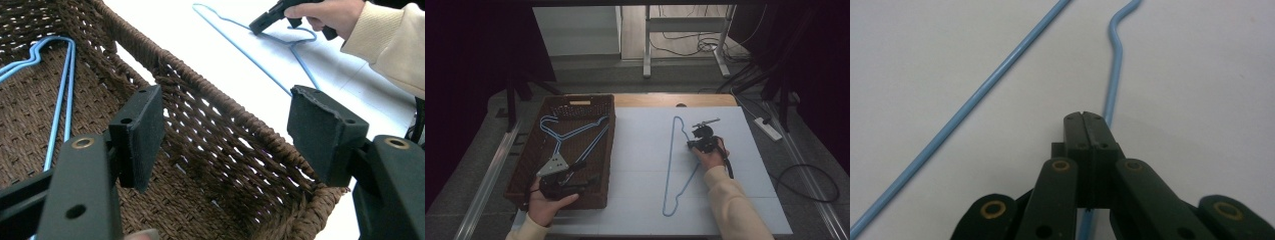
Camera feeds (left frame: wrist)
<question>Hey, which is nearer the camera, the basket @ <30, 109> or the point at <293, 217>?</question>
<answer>point at <293, 217></answer>
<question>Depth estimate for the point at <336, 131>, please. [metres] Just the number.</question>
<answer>0.079</answer>
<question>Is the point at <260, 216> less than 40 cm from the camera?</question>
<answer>Yes</answer>
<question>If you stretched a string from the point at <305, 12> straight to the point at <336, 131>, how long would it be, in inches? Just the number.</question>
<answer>13.3</answer>
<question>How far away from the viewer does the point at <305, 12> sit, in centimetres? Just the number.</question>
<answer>35.0</answer>
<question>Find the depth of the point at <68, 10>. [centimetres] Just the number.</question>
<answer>26.9</answer>
